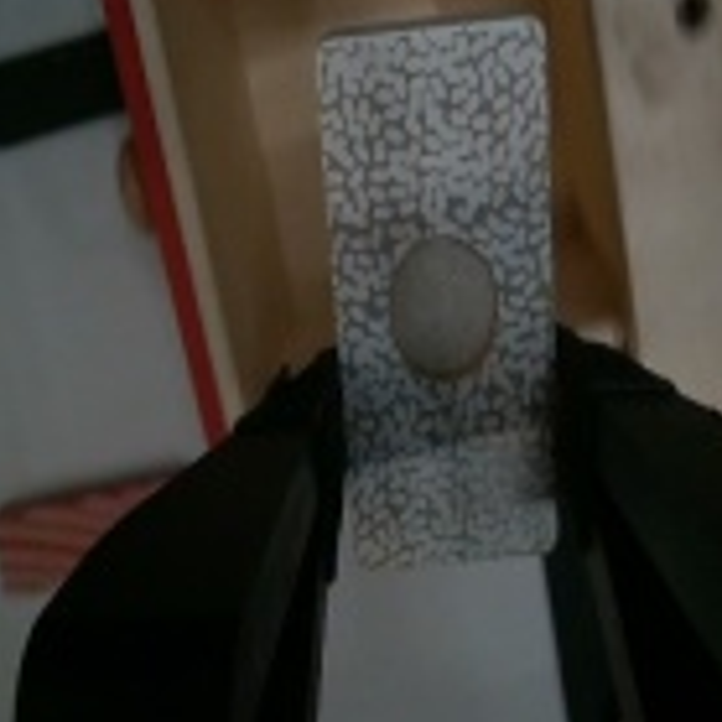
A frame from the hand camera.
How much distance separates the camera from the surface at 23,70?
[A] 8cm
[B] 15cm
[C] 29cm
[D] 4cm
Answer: C
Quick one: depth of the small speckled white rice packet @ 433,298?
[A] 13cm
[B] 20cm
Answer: A
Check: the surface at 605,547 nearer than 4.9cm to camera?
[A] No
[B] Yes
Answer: A
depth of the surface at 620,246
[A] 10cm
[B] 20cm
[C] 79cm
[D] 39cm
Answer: B
